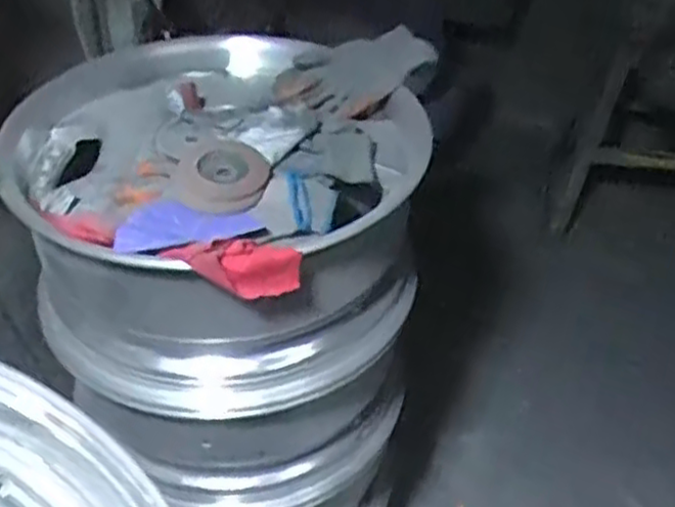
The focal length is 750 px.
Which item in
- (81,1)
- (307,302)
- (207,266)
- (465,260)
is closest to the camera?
(207,266)

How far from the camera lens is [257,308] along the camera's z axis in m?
0.769

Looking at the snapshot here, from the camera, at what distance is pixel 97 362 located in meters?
0.858

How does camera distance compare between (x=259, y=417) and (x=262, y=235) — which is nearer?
(x=262, y=235)

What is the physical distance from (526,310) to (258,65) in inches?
47.06

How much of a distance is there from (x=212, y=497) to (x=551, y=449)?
0.908 metres

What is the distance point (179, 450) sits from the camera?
3.025ft

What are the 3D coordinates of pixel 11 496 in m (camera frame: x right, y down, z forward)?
(-0.221, 0.165, 0.514)

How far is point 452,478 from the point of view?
1453 mm

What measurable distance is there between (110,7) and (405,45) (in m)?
0.467

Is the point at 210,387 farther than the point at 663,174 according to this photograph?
No

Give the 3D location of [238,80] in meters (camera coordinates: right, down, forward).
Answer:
(-0.136, -0.238, 1.031)

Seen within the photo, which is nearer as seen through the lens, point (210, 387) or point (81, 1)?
point (210, 387)

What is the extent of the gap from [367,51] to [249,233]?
0.352 metres

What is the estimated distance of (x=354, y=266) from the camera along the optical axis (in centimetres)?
81.2

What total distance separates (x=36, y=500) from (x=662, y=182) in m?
1.573

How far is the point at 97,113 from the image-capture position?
3.096 feet

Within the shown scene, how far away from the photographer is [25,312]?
105.2 cm

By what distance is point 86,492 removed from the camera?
20.02 inches

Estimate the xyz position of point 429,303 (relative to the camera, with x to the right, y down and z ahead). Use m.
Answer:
(0.242, 0.132, 1.976)

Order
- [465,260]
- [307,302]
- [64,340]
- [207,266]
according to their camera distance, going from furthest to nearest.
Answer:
[465,260] > [64,340] > [307,302] > [207,266]

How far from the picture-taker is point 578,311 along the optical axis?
1928mm

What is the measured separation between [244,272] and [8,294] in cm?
49.7
